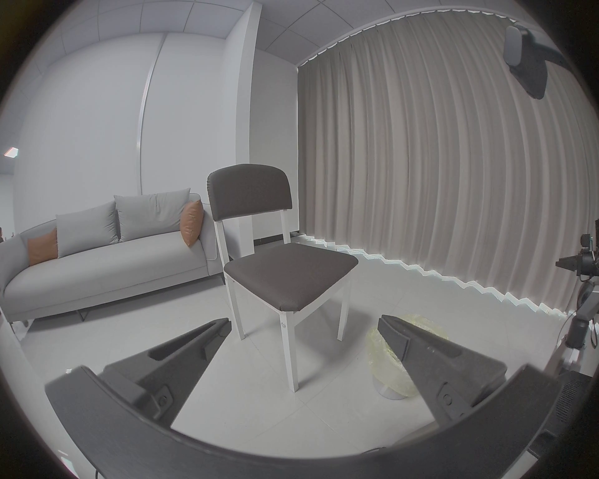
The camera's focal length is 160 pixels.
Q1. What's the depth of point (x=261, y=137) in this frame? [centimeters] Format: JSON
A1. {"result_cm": 185.0}

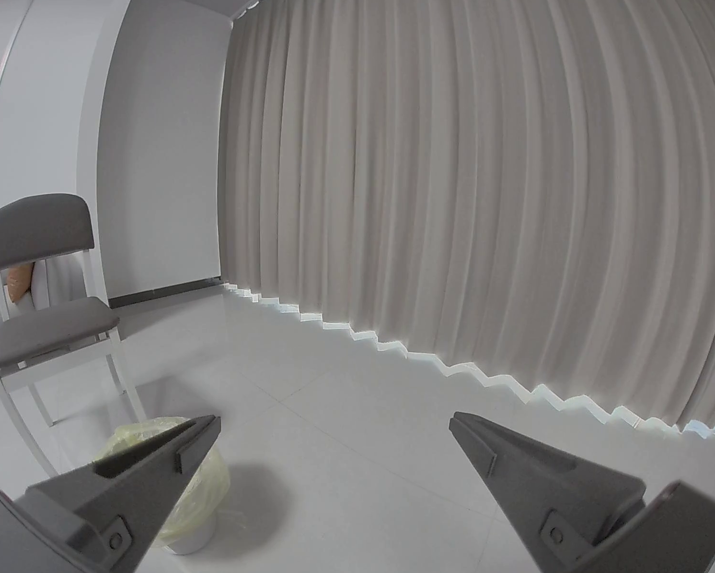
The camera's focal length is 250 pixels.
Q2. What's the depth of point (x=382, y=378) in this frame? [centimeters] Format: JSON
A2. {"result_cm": 107.2}

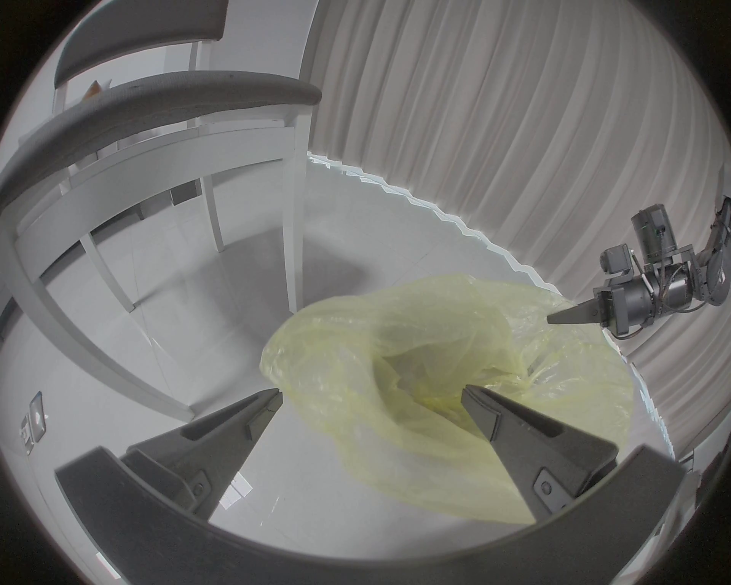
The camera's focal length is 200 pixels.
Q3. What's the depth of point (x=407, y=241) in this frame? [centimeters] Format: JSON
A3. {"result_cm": 84.7}

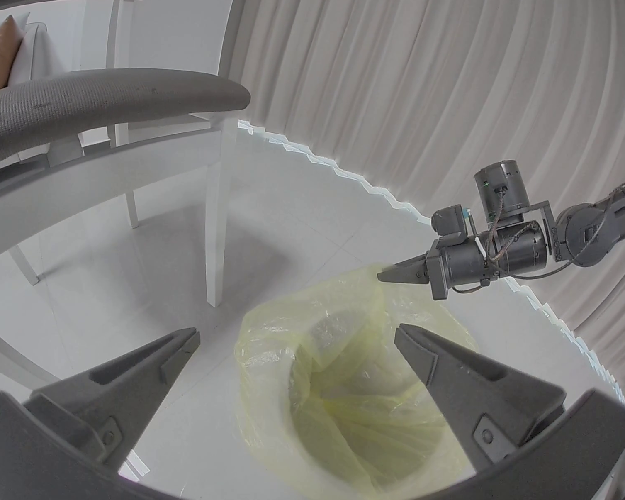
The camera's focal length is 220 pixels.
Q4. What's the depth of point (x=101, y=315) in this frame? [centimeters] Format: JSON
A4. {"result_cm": 32.7}

